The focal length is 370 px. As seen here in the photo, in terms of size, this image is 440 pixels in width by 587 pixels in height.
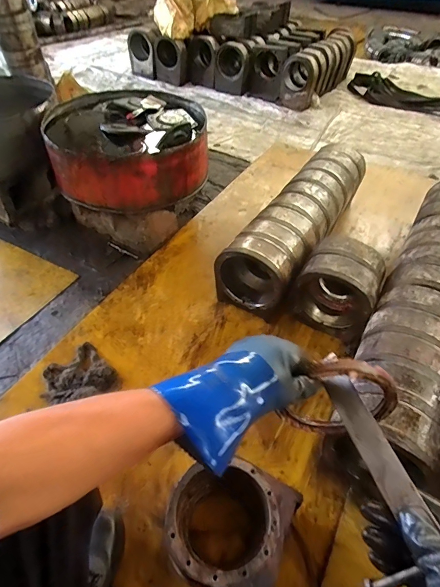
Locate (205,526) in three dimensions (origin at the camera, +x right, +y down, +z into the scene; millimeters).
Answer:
(-31, 492, 790)

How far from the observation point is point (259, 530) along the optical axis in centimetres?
79.8

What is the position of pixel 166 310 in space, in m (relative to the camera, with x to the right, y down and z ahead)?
(-0.171, 0.053, 1.198)

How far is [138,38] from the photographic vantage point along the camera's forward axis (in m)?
2.339

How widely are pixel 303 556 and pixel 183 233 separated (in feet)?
3.576

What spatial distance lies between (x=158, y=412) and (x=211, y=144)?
1.843m

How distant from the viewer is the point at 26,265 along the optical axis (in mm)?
1282

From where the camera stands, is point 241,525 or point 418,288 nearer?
point 241,525

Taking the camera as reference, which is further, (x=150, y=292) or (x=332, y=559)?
(x=150, y=292)

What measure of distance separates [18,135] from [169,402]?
4.196 feet

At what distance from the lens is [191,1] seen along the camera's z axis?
88.29 inches

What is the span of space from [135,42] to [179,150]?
1.710 m

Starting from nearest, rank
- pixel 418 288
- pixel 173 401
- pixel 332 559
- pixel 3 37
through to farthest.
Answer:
1. pixel 173 401
2. pixel 332 559
3. pixel 418 288
4. pixel 3 37

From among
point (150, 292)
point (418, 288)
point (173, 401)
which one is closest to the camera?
point (173, 401)

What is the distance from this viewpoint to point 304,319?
1157 mm

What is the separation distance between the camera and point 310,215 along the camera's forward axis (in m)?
1.201

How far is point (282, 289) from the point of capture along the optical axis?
3.568 feet

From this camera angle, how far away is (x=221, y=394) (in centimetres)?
38.0

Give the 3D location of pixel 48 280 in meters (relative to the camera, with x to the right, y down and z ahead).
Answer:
(-0.574, -0.044, 1.253)

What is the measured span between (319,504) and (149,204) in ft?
3.188

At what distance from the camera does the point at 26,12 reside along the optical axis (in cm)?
154.4

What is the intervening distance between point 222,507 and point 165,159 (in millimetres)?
953

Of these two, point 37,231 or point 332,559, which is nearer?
point 332,559
